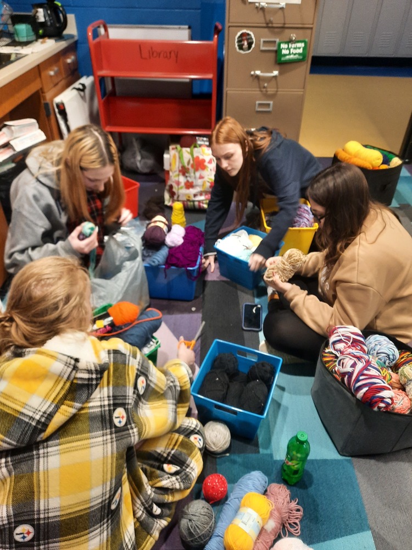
With the gripper opened to 9.7 cm, will the green water bottle at 295,458 fit between the fingers? Yes or no?
Answer:
Yes.
Measure the width of the blue plastic bin at 227,411 from the image. Roughly is fine.
Answer:
Approximately 28 cm.
How long is the black fabric storage bin at 380,181 from one end to the other? Roughly is fine.
Answer:
38 cm or so.
